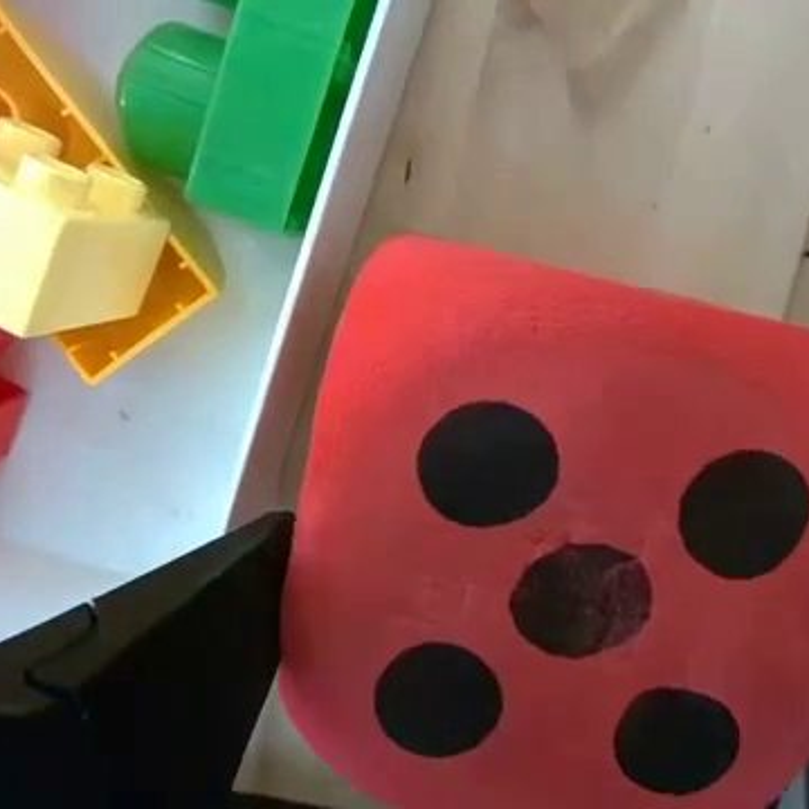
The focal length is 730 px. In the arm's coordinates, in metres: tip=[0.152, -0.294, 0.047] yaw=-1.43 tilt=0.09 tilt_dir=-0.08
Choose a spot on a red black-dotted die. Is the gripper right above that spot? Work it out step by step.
Red black-dotted die: at (587, 587)
Going straight down, the gripper lands at: (568, 537)
Offset right in the image ≈ 0.000 m
Offset up in the image ≈ 0.005 m (as if seen from straight overhead; perspective puts the point's pixel below the landing spot)
Image right, in the arm's axes = (cos(yaw), sin(yaw)) = (cos(-1.43), sin(-1.43)) = (0.140, -0.990)
Image up, in the arm's axes = (-sin(yaw), cos(yaw)) = (0.990, 0.140)
Move = offset right * image right + offset up * image up = 0.000 * (0.140, -0.990) + 0.005 * (0.990, 0.140) = (0.005, 0.001) m
New position = tip + move = (0.152, -0.294) + (0.005, 0.001) = (0.157, -0.293) m
Distance to move = sqrt(0.005^2 + 0.001^2) = 0.005 m
Lined up (within 0.02 m)? 0.005 < 0.02, so yes
